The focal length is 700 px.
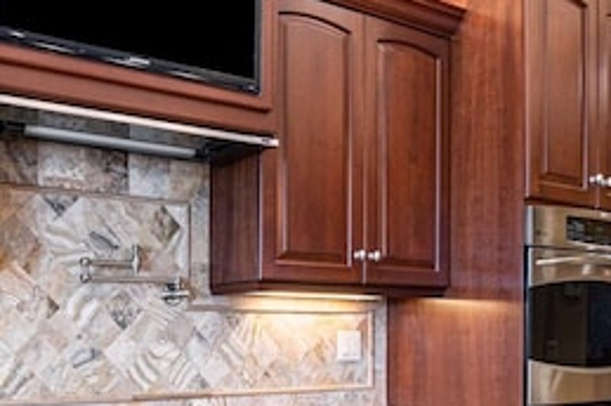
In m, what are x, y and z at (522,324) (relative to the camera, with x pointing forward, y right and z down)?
(2.51, 0.72, 0.42)

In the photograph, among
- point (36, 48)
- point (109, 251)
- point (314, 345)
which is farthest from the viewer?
point (314, 345)

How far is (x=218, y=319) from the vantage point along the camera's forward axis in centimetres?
253

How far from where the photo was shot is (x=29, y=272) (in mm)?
2123

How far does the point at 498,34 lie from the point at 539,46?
0.14 meters

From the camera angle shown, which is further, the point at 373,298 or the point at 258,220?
the point at 373,298

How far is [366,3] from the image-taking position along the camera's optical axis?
2.65 m

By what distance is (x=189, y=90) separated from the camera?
205 cm

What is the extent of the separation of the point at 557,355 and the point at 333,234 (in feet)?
2.94

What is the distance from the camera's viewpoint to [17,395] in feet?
6.65

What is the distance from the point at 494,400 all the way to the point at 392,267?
1.91ft

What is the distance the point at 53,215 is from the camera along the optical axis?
2.20 meters

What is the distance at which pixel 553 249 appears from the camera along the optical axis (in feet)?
8.56

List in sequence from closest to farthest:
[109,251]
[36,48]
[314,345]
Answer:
1. [36,48]
2. [109,251]
3. [314,345]

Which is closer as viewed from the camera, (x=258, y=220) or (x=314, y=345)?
(x=258, y=220)

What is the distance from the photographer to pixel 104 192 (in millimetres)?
2324

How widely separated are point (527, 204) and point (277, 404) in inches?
44.4

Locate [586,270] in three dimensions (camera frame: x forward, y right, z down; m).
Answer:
(2.71, 0.98, 0.26)

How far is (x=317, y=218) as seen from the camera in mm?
2423

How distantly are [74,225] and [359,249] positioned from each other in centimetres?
98

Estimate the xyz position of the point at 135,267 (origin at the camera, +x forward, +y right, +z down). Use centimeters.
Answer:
(233, -58, 22)

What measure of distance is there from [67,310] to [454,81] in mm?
1678

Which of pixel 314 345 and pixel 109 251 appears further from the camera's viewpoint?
pixel 314 345
